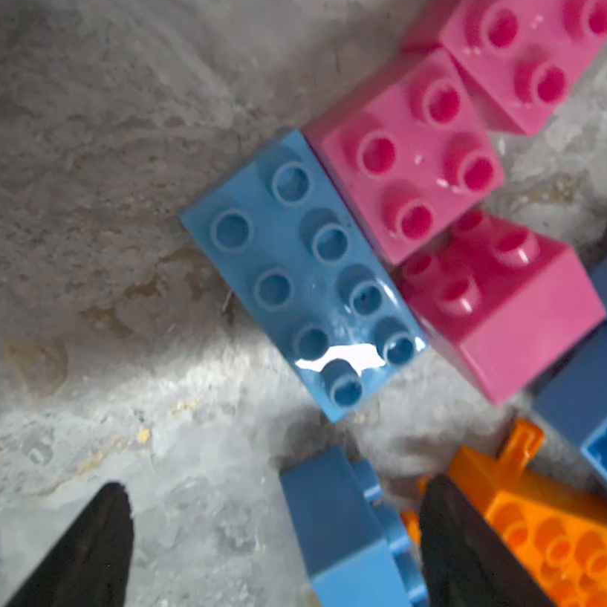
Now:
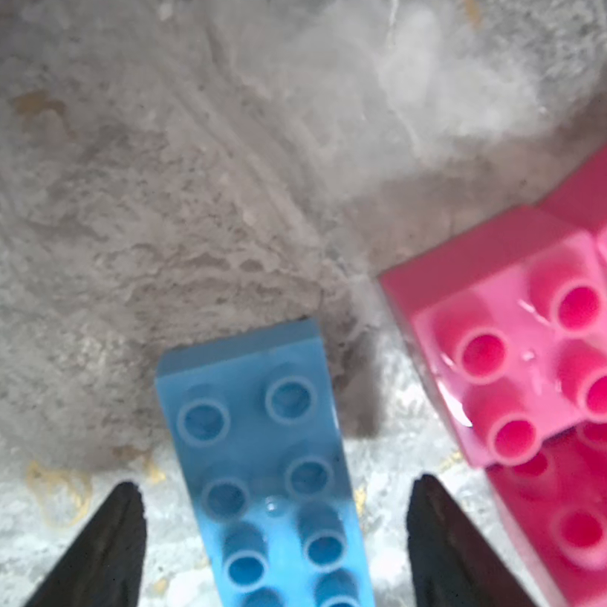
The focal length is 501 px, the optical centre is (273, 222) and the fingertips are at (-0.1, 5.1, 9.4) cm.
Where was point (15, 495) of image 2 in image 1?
out of view
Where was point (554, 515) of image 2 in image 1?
[438, 288]
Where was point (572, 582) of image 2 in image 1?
[453, 329]
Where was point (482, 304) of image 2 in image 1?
[374, 120]
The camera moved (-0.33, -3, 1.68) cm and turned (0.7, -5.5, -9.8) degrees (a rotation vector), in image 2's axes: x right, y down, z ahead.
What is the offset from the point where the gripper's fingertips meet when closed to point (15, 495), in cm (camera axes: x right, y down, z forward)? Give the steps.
Same point in image 1: out of view, so can't triangulate
Depth: about 10.5 cm
Right of the camera: about -5.4 cm
Down from the camera: about 5.3 cm
Offset = (right, down, depth) - fingertips = (-5.4, 5.3, 10.5) - (-0.1, 5.1, 9.4) = (-5.3, 0.2, 1.1) cm
If I closed now, would that point be between the fingertips? no
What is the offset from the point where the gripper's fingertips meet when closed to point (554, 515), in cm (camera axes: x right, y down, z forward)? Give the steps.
Same point in image 1: (438, 288)
Lens distortion: small, but non-square pixels can throw off triangulation
Depth: about 9.1 cm
Right of the camera: about 5.1 cm
Down from the camera: about 5.0 cm
Offset = (right, down, depth) - fingertips = (5.1, 5.0, 9.1) - (-0.1, 5.1, 9.4) = (5.2, -0.1, -0.3) cm
If I closed now, would that point be between the fingertips? no
